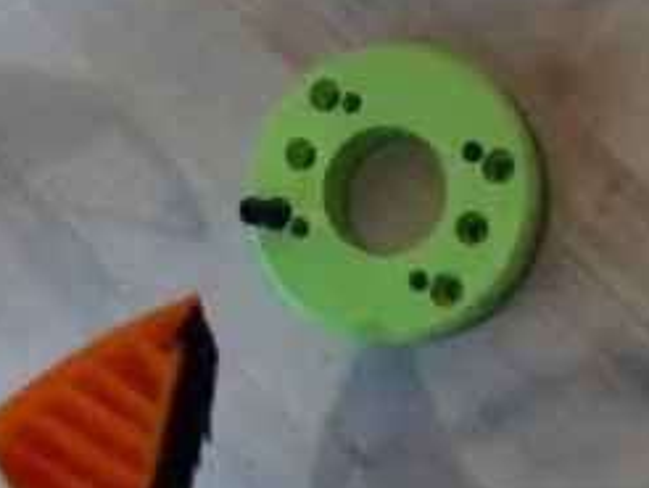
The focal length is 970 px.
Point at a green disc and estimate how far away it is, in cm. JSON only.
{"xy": [389, 93], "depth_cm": 30.0}
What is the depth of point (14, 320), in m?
0.345
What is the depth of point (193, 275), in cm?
33.1
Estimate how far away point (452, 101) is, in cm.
29.5
